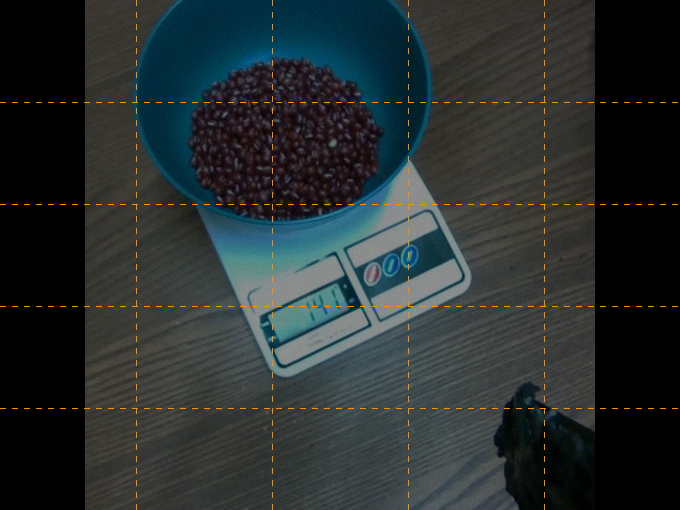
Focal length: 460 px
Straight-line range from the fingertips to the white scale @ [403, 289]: 23.3 centimeters.
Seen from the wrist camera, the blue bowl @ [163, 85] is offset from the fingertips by 7.8 centimeters to the left.
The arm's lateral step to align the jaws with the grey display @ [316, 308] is 1.9 centimeters to the right.
